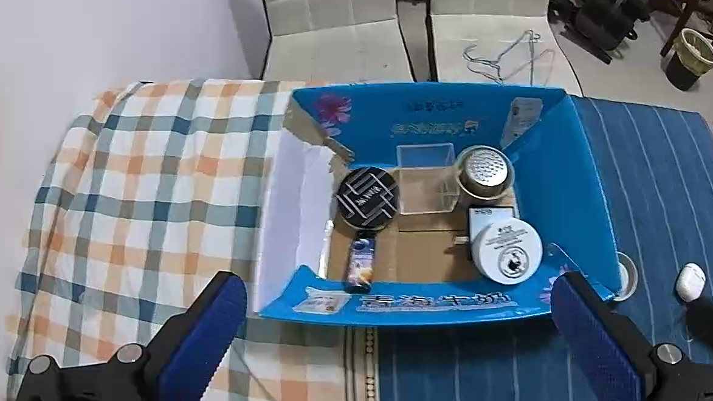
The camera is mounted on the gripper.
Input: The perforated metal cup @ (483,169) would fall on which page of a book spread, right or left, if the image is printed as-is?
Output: right
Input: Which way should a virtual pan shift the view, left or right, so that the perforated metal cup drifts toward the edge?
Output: left
